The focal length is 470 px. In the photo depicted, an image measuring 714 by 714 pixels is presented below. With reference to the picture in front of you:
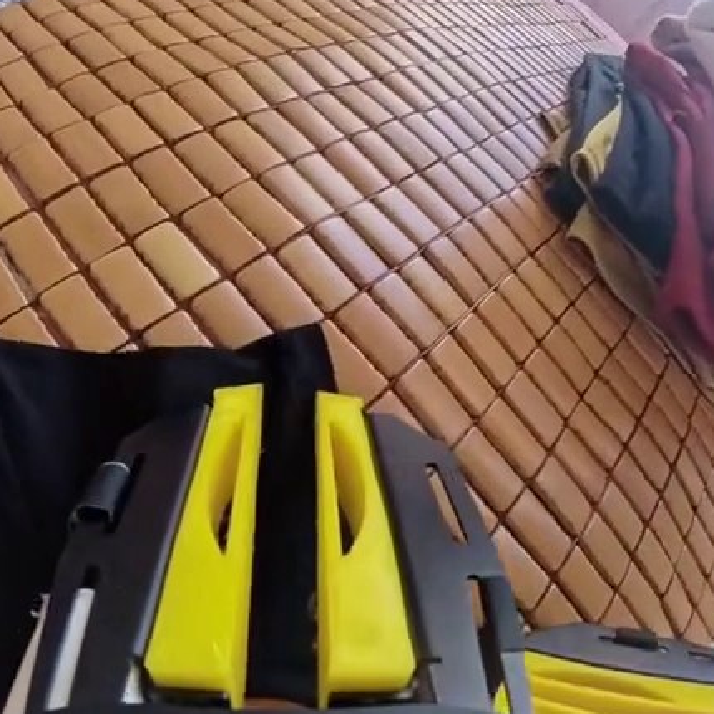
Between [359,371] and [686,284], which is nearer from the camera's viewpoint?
[359,371]

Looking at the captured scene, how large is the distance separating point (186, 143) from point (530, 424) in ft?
0.832

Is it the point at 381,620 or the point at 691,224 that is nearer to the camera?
the point at 381,620

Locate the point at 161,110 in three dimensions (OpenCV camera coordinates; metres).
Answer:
(-0.113, -0.152, 0.246)

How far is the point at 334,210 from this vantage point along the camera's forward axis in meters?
0.263

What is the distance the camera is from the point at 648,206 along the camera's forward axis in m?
0.314

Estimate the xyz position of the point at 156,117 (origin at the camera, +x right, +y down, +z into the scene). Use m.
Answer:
(-0.114, -0.145, 0.242)

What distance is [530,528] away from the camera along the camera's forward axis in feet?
0.765

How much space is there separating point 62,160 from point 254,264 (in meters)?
0.124

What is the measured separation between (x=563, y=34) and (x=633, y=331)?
0.560m

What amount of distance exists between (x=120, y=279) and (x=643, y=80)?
53.9 cm

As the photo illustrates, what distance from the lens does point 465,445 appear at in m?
0.236

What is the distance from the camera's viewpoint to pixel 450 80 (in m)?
0.382

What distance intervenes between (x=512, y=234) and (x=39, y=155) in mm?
303

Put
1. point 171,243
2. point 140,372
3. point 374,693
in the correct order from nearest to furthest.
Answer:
point 374,693 < point 140,372 < point 171,243

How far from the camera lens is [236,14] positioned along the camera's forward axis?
0.316 m

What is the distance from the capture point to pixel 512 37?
50.1 centimetres

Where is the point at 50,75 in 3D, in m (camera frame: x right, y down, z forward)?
(-0.187, -0.186, 0.227)

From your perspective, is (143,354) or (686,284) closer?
(143,354)

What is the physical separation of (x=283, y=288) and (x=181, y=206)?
0.069m

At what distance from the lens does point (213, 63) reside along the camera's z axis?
0.279 m

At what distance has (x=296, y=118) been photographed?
0.931 ft

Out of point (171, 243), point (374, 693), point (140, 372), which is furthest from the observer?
point (171, 243)
